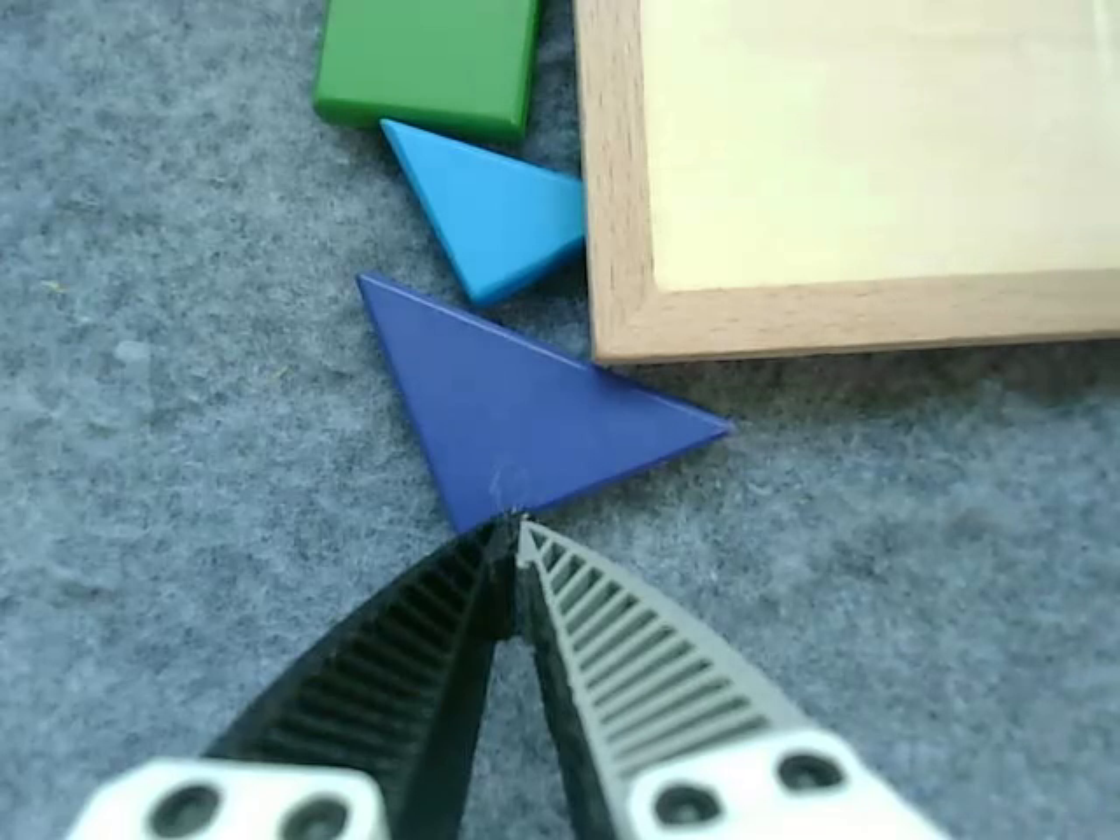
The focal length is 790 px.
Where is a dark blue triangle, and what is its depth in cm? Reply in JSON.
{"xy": [517, 412], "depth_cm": 12.4}
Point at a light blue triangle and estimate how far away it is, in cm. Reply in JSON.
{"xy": [499, 219], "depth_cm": 12.7}
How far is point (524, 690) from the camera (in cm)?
13.1
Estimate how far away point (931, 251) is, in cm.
12.8
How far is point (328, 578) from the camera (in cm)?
13.3
